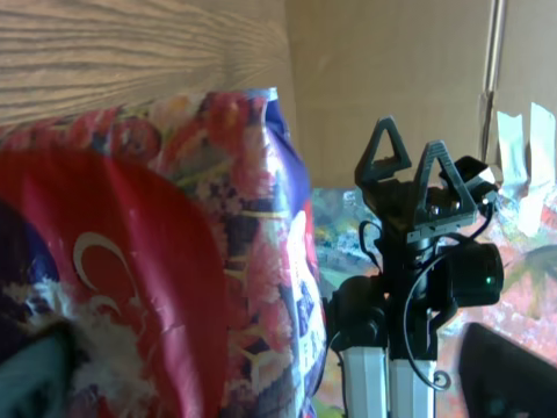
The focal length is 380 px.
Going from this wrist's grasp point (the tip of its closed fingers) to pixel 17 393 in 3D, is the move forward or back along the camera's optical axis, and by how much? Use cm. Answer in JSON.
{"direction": "back", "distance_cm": 2.6}

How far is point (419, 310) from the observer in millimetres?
446

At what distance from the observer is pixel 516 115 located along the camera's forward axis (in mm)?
880

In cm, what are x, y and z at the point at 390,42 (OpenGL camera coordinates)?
(25.5, 38.1, -87.2)

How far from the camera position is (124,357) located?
8.7 centimetres

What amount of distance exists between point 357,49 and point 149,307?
0.93 meters

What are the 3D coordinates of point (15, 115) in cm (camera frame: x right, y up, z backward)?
(-10.7, 3.8, -14.7)

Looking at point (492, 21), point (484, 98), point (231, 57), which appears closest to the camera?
point (231, 57)

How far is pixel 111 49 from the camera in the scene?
0.21 m

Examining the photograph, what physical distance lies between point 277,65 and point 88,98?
561 mm

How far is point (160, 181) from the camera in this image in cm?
8.2

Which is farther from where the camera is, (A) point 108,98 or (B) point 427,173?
(B) point 427,173

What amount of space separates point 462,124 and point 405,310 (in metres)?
0.64

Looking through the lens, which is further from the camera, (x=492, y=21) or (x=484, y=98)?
(x=484, y=98)

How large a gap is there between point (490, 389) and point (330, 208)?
0.98 m

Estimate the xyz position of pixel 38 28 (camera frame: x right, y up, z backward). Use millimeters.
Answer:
(-106, 80, -161)

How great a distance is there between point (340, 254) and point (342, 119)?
389mm

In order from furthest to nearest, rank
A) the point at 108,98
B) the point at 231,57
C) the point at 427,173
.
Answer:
the point at 231,57 → the point at 427,173 → the point at 108,98

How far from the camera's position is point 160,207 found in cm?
8.2

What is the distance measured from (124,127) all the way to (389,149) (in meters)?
0.41

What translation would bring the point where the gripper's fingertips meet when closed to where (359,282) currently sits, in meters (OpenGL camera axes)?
(0.109, -0.061, -0.396)

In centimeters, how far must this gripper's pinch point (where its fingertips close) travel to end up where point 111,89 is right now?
17.9

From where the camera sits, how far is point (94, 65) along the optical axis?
0.647ft

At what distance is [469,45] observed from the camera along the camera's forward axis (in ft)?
2.77

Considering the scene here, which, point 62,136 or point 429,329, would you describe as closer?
point 62,136

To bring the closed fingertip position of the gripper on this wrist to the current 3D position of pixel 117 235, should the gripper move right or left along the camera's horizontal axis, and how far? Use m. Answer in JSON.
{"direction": "left", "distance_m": 0.030}

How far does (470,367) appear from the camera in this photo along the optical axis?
90 mm
